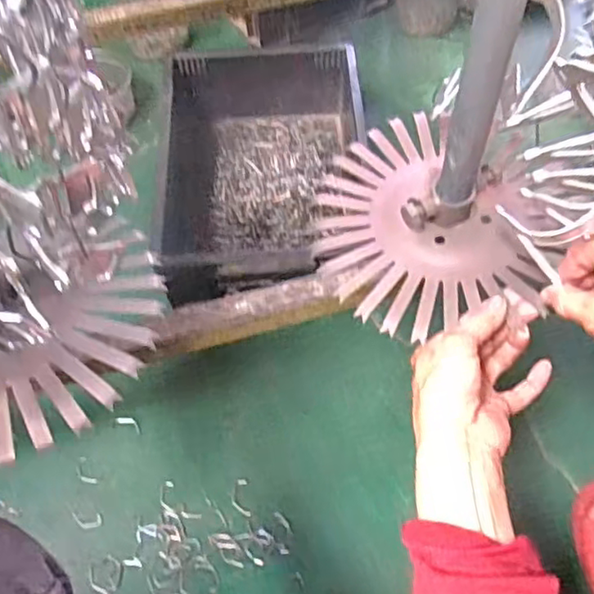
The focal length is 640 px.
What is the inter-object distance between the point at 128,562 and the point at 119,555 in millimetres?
11

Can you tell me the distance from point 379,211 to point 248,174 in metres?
0.339

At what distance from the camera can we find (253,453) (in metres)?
0.670

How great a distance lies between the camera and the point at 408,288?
0.458 metres

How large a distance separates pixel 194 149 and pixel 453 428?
1.933 feet

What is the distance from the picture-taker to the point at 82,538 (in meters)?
0.629

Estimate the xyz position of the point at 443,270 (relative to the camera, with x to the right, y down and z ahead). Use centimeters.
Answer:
(10.6, -1.9, 45.8)

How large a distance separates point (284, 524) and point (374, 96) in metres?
0.670

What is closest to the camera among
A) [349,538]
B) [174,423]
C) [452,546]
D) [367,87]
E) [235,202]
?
[452,546]

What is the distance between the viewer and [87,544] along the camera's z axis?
2.051ft

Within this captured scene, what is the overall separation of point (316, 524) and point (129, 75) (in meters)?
0.663

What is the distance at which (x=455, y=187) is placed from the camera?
435 mm

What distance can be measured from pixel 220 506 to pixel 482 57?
19.10 inches

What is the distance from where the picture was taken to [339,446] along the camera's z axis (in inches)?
26.34

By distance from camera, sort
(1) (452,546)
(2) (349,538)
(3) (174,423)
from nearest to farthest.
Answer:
1. (1) (452,546)
2. (2) (349,538)
3. (3) (174,423)

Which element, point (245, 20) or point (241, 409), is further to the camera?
point (245, 20)

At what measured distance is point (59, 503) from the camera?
647 mm

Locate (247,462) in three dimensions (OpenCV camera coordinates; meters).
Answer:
(-0.052, 0.173, 0.665)

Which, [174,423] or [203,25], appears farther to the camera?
[203,25]

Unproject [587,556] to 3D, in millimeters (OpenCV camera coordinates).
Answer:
(266, 237, 580)

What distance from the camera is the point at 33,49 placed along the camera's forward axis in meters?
0.252

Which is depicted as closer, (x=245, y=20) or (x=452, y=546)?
(x=452, y=546)

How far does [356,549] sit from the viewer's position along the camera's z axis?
61.0 cm
